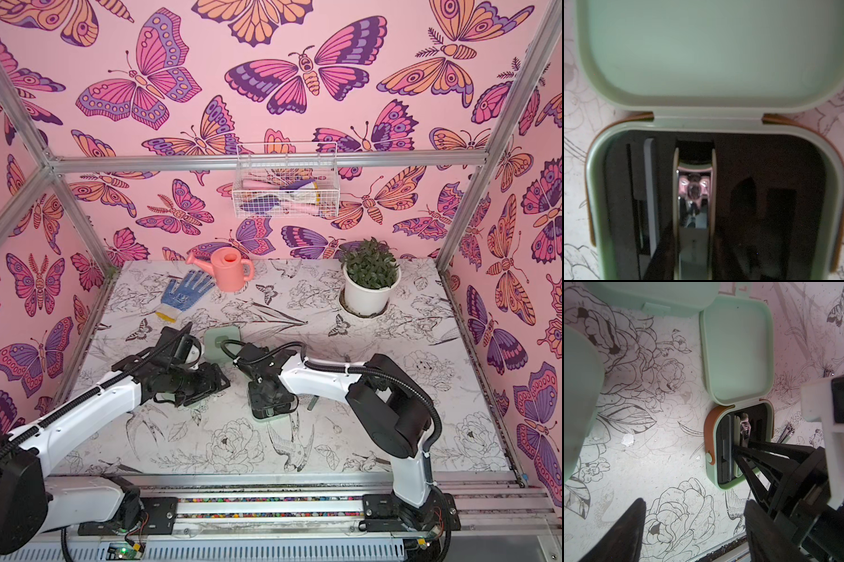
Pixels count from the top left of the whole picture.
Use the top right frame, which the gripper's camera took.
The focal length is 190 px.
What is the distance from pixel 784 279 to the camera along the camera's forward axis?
10.3 centimetres

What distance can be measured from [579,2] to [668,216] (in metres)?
0.099

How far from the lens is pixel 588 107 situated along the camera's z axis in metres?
0.095

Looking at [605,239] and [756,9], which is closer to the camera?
[756,9]

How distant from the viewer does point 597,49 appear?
84 millimetres

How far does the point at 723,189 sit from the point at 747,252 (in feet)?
0.117

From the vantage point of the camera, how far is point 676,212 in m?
0.080

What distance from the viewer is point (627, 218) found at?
3.73 inches

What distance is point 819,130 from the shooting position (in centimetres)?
9.1

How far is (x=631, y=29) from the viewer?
79mm

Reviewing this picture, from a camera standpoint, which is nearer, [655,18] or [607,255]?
[655,18]

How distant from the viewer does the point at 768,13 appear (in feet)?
0.247

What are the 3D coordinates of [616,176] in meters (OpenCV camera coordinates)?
(-0.042, 0.016, 0.089)

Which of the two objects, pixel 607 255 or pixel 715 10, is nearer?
pixel 715 10

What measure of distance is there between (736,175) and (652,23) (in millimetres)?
71

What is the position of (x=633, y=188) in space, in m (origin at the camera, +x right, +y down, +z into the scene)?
(-0.034, 0.021, 0.091)

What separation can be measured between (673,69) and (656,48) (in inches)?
0.45
